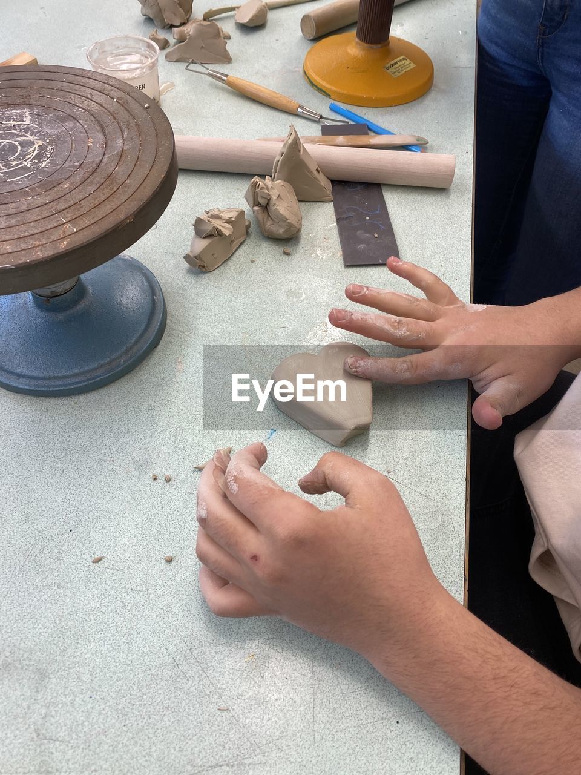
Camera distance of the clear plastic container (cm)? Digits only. 100.9
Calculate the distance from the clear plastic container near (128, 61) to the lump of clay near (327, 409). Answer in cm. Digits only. 52.1
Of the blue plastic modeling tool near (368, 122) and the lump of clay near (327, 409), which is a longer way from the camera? blue plastic modeling tool
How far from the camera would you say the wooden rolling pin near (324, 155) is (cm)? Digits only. 92.8
